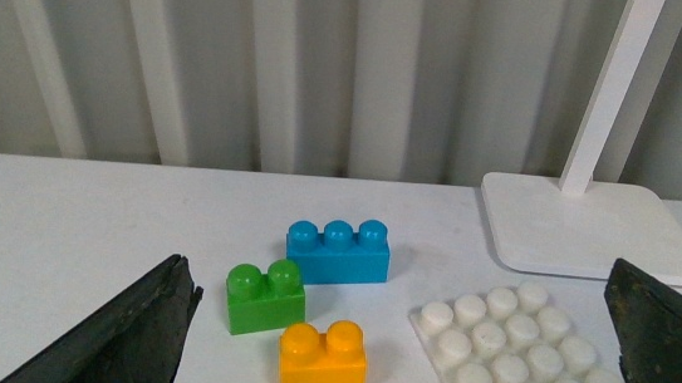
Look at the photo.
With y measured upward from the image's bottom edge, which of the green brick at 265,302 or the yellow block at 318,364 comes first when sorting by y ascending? the yellow block
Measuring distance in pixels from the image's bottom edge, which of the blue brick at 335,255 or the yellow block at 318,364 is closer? the yellow block
